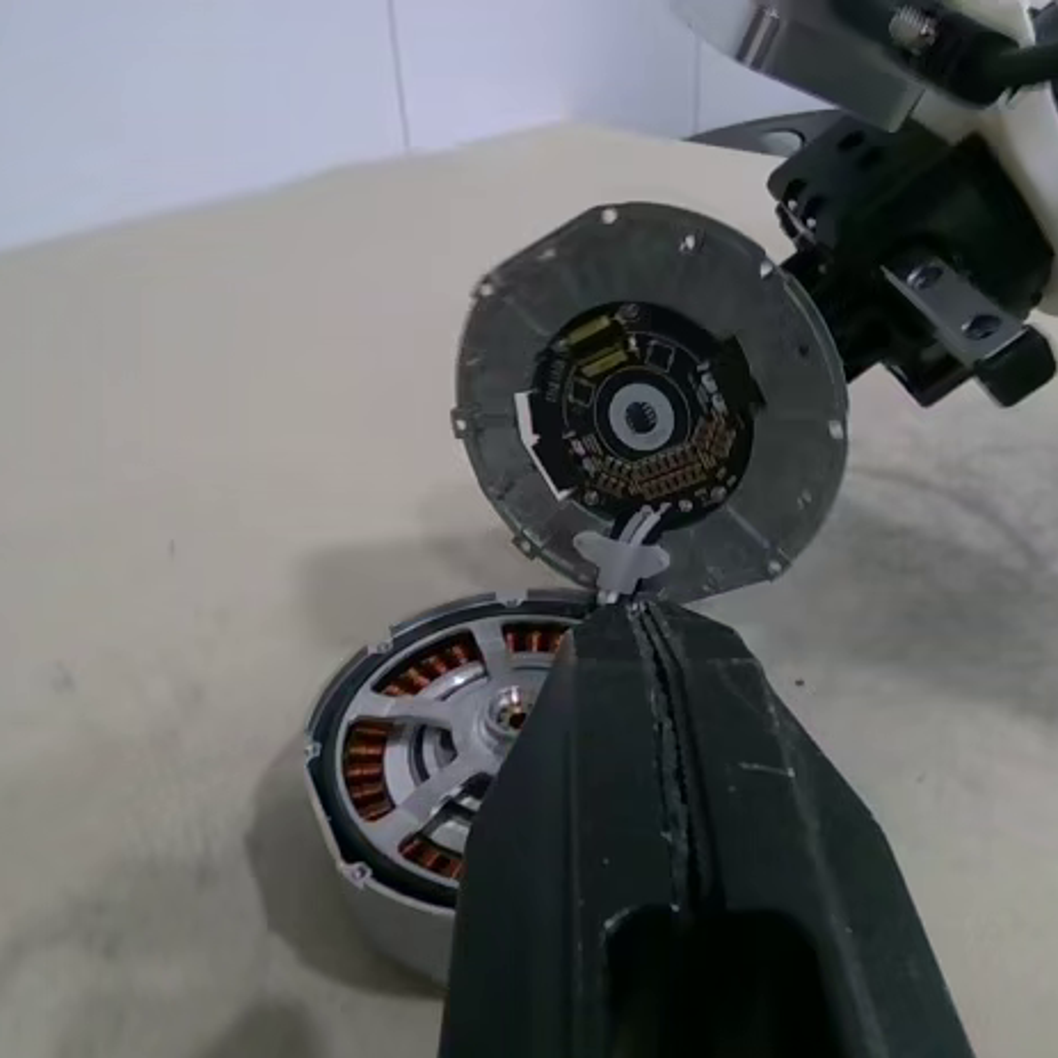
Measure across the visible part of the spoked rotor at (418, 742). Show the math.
Real span ≈ 6.9 cm
Edges: (352, 909), (478, 595)
Apparent span = √((478 - 352)² + (909 - 595)²) = 338 px
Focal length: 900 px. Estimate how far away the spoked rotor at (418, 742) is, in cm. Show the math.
Distance from the camera = focal length · real span / apparent span = 900 · 6.9 / 338 = 18.4 cm
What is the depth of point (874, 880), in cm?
6.1
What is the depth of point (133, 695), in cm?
22.8
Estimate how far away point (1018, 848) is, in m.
0.18
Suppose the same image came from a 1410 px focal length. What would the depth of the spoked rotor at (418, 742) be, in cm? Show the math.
Distance from the camera = focal length · real span / apparent span = 1410 · 6.9 / 338 = 28.8 cm
